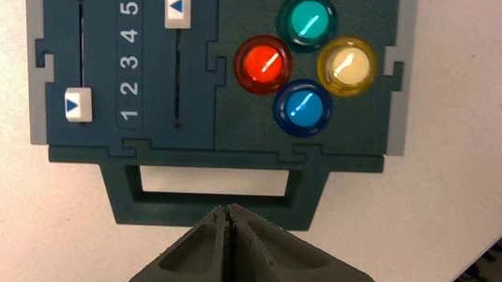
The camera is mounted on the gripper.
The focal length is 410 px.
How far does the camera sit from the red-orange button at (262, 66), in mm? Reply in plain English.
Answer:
In this image, the depth of the red-orange button at (262, 66) is roughly 225 millimetres.
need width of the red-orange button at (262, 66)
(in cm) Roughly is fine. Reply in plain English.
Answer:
Width-wise, the red-orange button at (262, 66) comes in at 3 centimetres.
